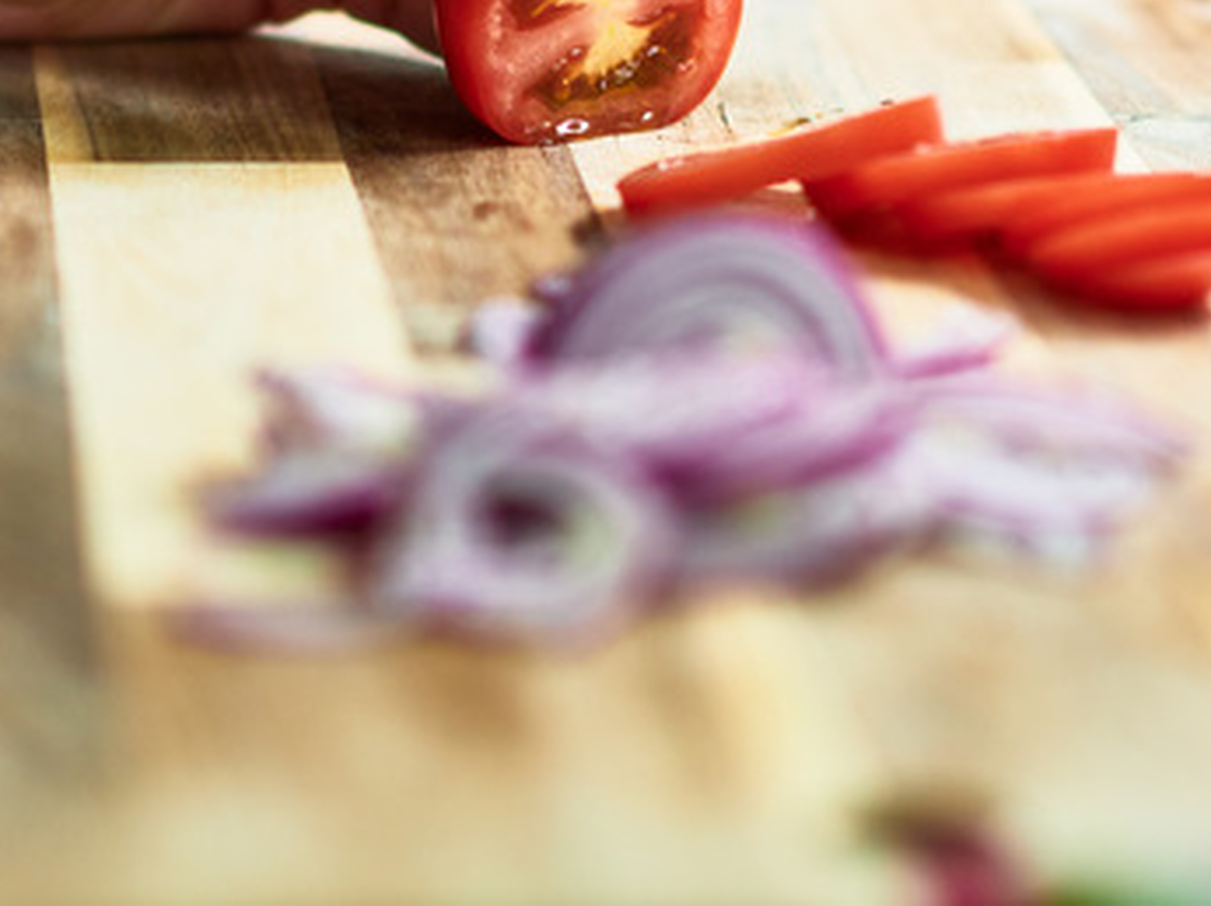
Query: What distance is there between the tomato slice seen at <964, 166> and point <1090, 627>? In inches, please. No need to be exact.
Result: ~7 in.
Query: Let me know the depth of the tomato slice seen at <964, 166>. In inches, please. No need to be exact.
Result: ~35 in.
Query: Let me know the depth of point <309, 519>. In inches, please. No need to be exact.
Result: ~30 in.
